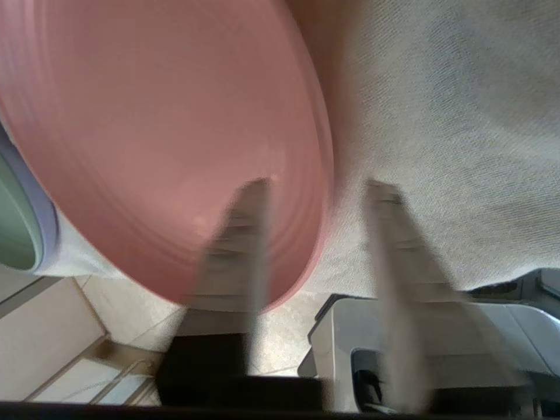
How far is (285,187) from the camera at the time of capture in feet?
0.542

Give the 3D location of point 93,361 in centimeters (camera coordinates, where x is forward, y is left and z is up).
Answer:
(154.1, 77.3, -62.6)

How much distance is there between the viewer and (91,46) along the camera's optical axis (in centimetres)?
17.8

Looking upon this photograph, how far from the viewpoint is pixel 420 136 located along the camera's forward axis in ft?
0.422

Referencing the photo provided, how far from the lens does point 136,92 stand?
7.32 inches

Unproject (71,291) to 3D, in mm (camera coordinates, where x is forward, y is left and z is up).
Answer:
(1597, 891, -351)

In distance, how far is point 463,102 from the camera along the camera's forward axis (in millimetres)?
116

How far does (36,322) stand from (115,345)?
321mm

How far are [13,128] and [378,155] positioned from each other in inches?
7.53

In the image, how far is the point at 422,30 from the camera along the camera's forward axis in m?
0.108

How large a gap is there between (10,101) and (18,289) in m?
0.340

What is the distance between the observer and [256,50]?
0.136m

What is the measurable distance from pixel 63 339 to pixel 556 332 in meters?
1.727

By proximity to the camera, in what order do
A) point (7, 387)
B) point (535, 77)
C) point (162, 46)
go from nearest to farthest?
point (535, 77), point (162, 46), point (7, 387)

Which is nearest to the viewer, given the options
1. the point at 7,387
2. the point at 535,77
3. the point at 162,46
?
the point at 535,77

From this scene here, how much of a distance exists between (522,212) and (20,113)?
0.240 meters

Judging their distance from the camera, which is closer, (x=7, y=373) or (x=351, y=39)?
(x=351, y=39)

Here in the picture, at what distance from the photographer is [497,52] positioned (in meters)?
0.102

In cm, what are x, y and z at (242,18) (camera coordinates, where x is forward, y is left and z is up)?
(13.1, 1.3, 6.7)

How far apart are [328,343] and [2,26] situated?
0.532 m

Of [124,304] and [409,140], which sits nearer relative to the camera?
[409,140]

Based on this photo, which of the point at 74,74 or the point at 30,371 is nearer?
the point at 74,74

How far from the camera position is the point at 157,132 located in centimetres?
19.6
